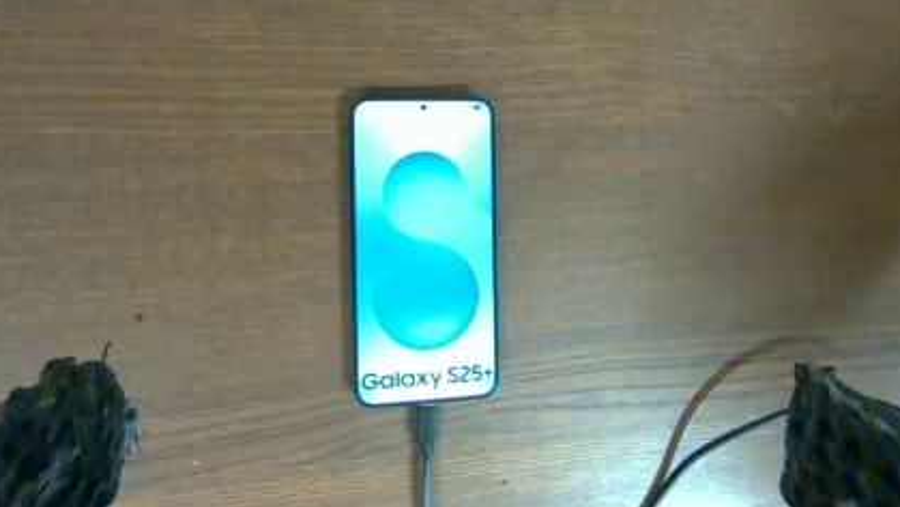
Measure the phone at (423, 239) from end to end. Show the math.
Actual size ≈ 15.7 cm
Edge pixels: (421, 98), (427, 401)
Size in the image = √((427 - 421)² + (401 - 98)²) = 303 px
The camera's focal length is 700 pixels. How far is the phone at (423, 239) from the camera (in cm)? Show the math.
Distance = focal length · actual size / size in the image = 700 · 15.7 / 303 = 36.3 cm
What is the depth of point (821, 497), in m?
0.09
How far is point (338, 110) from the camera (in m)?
0.36
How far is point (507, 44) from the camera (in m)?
0.38
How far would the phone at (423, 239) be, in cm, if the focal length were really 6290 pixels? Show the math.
Distance = focal length · actual size / size in the image = 6290 · 15.7 / 303 = 325.9 cm
